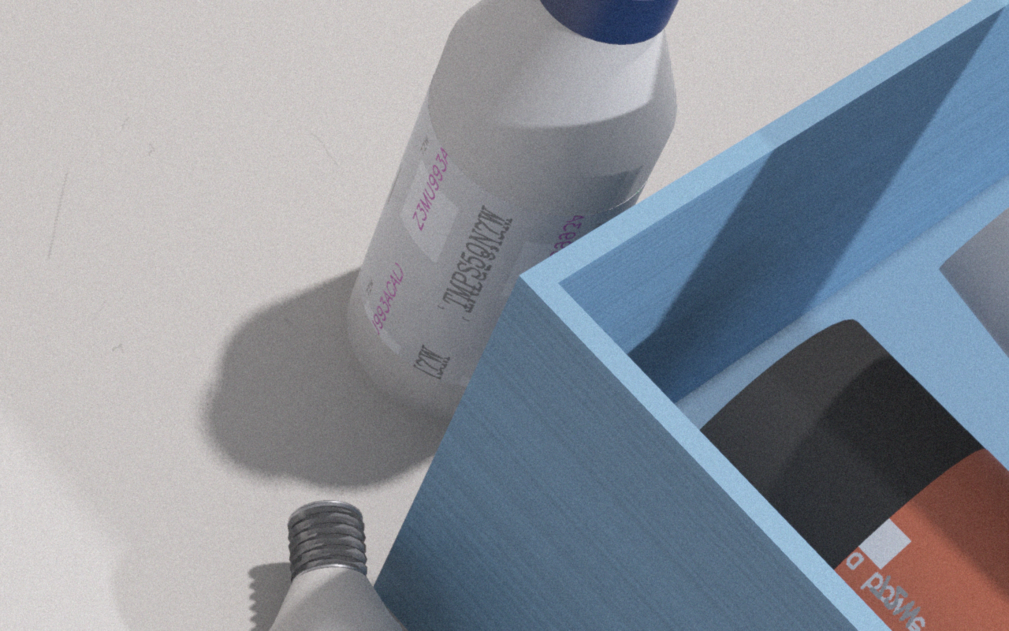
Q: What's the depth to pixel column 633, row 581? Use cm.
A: 44.4
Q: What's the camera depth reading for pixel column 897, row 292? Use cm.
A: 61.1
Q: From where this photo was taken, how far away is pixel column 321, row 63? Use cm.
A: 60.6
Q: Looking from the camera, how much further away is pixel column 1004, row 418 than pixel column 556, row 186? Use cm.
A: 11.4
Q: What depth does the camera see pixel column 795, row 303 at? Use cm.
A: 58.1
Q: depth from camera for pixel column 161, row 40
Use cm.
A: 59.6
